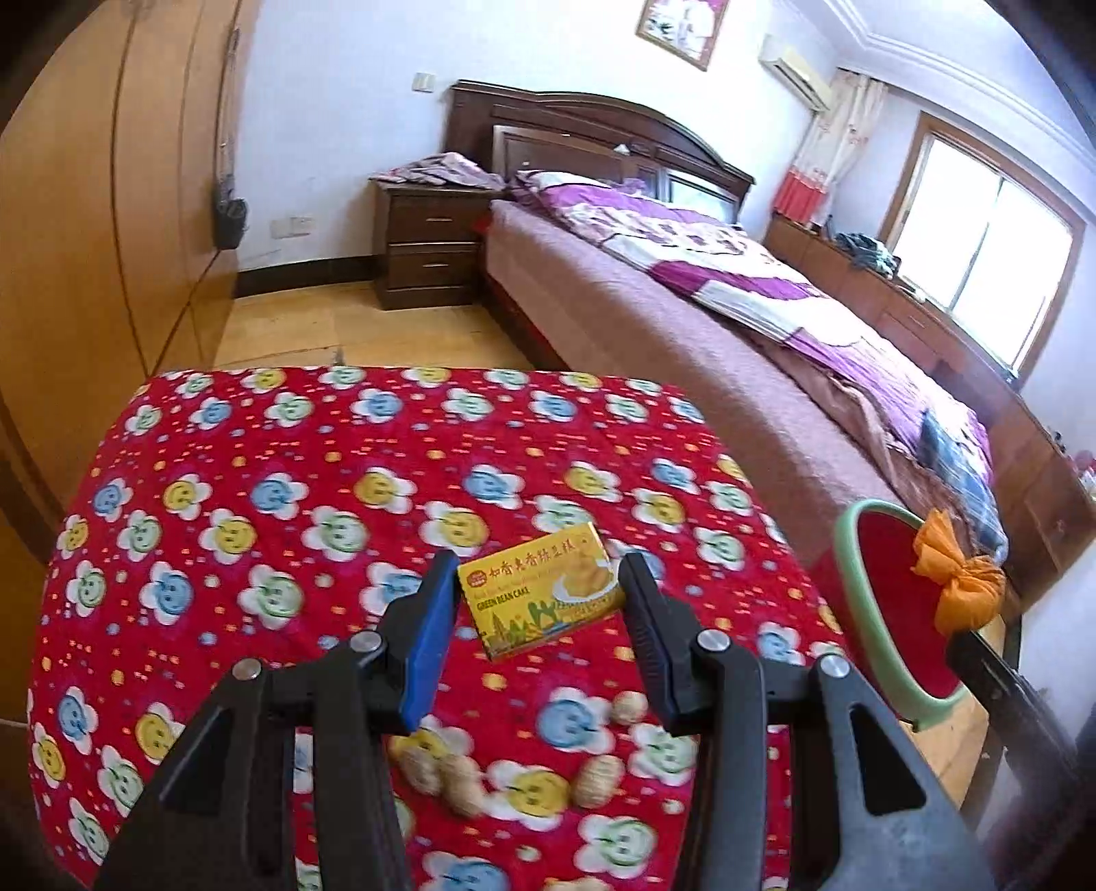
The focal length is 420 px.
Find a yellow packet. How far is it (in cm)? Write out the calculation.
Pixel: (531, 592)
Endpoints: (472, 615), (611, 562)
Span in pixels = √((611 − 472)² + (615 − 562)²) = 149 px
Physical span ≈ 3.9 cm
Depth = focal length × physical span ÷ span in pixels = 420 × 3.9 ÷ 149 = 11.0 cm
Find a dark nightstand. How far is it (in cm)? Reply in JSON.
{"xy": [424, 236], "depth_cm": 140.1}
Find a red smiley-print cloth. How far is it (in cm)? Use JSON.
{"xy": [257, 512], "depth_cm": 21.7}
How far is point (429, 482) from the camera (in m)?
0.270
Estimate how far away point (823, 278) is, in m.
2.395
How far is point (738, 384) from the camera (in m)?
0.768
